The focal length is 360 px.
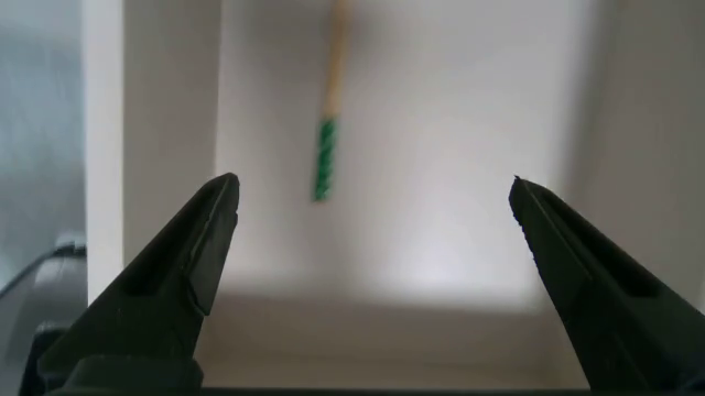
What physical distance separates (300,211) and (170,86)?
0.156 meters

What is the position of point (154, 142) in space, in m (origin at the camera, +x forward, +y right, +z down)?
(0.225, -0.123, -0.034)

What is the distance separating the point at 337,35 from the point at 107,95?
0.631 feet

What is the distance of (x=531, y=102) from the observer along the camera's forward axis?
0.330 m

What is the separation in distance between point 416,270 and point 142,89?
27.2 centimetres

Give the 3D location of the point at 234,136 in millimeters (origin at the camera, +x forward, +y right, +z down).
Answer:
(327, -106, -55)

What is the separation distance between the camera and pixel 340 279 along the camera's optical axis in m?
0.357

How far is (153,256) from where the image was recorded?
0.086 metres

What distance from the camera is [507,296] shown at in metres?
0.359

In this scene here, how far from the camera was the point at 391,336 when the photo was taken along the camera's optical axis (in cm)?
36.8

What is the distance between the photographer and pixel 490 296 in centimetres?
35.8

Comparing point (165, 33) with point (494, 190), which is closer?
point (165, 33)

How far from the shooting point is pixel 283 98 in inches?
12.86

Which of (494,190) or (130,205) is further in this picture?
(494,190)

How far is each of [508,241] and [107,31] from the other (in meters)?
0.349

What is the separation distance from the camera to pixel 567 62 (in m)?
0.313

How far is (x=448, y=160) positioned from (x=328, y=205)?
0.122 meters

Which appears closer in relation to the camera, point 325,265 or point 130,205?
point 130,205

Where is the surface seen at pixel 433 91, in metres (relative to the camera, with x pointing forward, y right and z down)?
(0.328, 0.075, -0.096)

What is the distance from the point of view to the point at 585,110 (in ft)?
0.995

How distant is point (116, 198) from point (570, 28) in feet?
1.209
